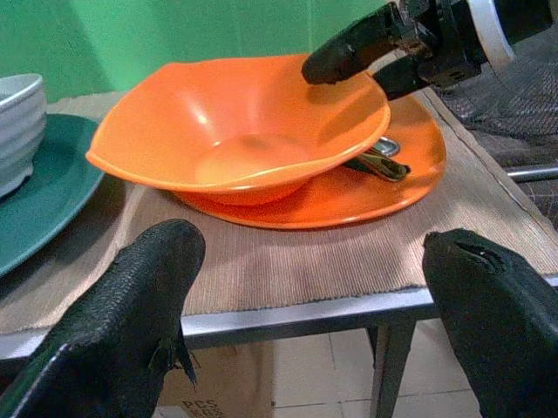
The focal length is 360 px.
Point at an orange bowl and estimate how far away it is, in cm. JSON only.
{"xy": [235, 131], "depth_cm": 28.5}
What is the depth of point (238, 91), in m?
0.284
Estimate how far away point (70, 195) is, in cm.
25.2
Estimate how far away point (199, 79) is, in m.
0.278
